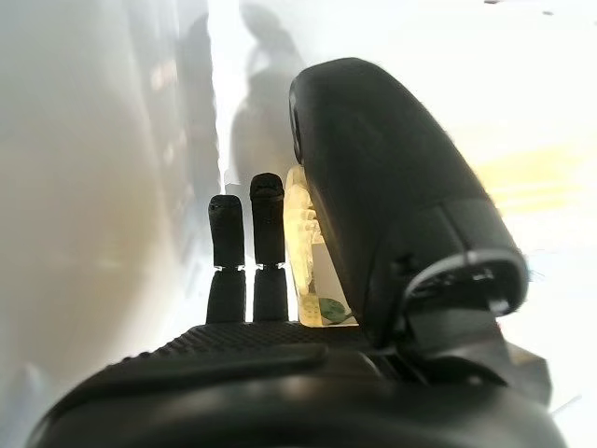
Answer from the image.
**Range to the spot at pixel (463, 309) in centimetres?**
4.9

